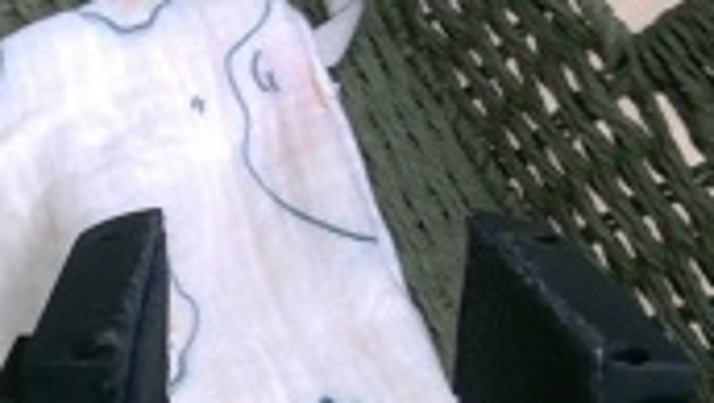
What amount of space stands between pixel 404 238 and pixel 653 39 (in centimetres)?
8.2

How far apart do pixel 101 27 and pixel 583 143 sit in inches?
4.76

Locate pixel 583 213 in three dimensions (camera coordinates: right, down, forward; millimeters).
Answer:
(57, 3, 242)

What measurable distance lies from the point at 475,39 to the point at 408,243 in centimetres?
5.7

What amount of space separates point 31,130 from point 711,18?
14.3cm

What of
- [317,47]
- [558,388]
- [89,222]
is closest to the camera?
[558,388]

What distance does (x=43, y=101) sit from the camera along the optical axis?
0.199 meters

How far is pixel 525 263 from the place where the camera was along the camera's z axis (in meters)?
0.092

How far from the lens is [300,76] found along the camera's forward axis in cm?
23.0

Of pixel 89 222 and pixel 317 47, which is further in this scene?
pixel 317 47

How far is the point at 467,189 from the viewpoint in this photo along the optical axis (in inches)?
10.26

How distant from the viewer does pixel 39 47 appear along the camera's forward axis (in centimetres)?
19.9

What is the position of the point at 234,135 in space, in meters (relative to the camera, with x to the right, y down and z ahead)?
(-0.031, -0.016, 0.221)

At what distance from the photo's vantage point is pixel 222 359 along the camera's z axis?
0.203 meters

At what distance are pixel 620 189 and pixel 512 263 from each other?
0.466ft

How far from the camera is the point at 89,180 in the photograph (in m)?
0.201

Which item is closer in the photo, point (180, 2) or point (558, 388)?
point (558, 388)

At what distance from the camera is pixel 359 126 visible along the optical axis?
254 millimetres

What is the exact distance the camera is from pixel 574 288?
0.087 metres

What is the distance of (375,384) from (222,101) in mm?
78

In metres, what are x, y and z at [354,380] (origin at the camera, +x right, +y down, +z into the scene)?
(-0.001, 0.042, 0.212)

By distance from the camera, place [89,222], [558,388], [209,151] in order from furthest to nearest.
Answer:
[209,151]
[89,222]
[558,388]
